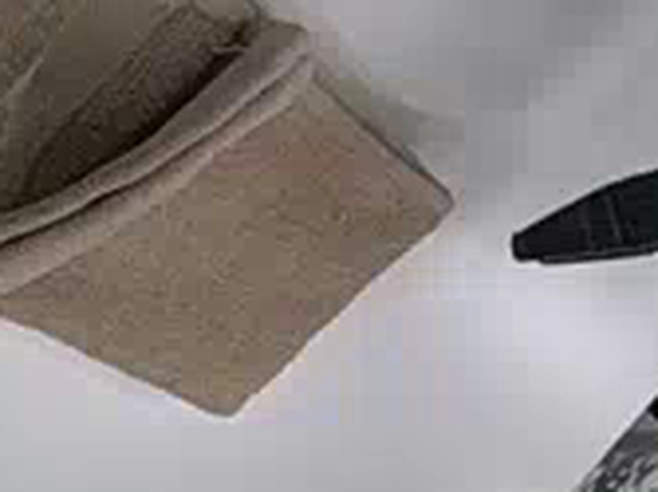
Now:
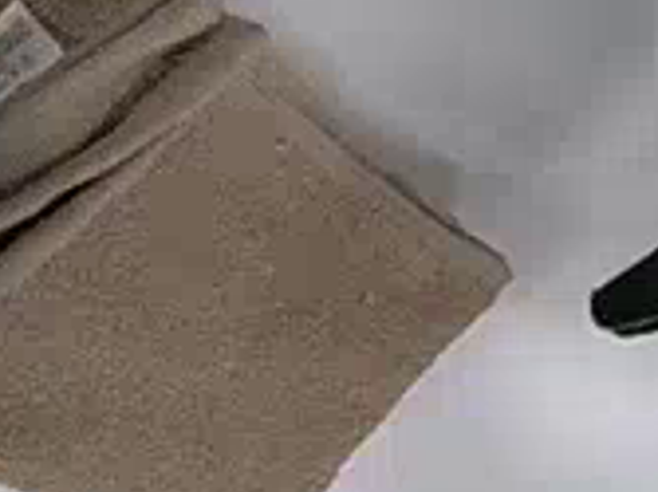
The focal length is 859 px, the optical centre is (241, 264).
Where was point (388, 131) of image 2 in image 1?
[377, 83]
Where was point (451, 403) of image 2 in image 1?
[402, 301]
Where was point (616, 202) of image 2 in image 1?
[556, 151]
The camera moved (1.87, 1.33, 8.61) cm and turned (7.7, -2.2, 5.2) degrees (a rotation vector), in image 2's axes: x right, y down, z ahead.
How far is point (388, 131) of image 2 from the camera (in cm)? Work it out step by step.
In image 1: (377, 83)
Lens distortion: small
Without the rotation = (377, 83) rotated by (-7.7, 2.2, -5.2) degrees = (396, 187)
Parallax in y = 187 - 131 = 56 px
Pixels from centre = 187 - 264 = -77 px
Depth = (focal length * move down - pixels from centre * move ahead) / parallax = (859 * 1.33 - (-77) * 8.61) / 56 = (1142.47 - (-662.97)) / 56 = 1805.44 / 56 = 32.2 cm
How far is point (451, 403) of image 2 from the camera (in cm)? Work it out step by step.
In image 1: (402, 301)
Lens distortion: small
Without the rotation = (402, 301) rotated by (-7.7, 2.2, -5.2) degrees = (447, 402)
Parallax in x = 447 - 451 = -4 px, too small to triangulate
Depth ~ 42.8 cm
